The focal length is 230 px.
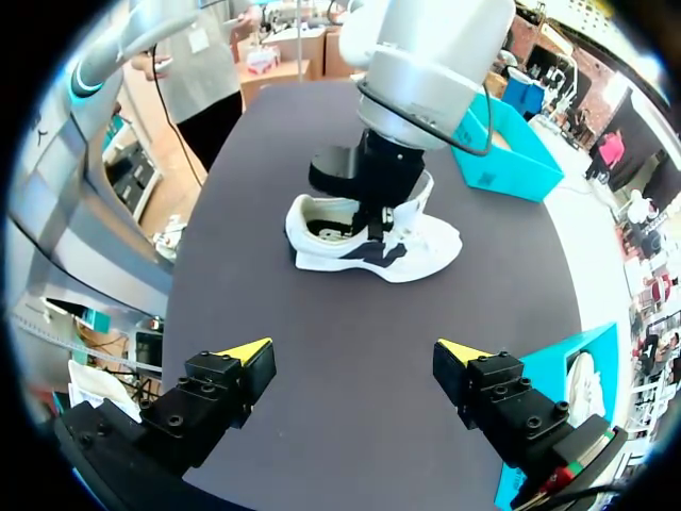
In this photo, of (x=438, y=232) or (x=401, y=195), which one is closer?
(x=401, y=195)

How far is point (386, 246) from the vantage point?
1.036 ft

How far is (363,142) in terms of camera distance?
213 millimetres

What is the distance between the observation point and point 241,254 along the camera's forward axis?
36.8 cm

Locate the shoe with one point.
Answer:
[374, 240]

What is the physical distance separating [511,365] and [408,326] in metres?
0.286

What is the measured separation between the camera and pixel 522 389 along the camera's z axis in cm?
5.4

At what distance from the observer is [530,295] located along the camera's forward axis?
37.9 cm

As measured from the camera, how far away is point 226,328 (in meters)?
0.314

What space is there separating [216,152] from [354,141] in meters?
0.758

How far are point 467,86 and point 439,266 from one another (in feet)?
0.935

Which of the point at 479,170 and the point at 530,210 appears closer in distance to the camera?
the point at 479,170

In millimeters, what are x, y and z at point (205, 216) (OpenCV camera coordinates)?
(-318, -96, 395)

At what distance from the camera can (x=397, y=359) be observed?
1.048 feet

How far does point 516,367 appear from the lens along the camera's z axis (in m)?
0.063

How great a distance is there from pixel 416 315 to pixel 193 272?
0.413m

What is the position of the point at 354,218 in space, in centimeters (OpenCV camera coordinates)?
(0.0, -6.0, 30.9)

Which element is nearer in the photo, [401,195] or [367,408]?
[401,195]
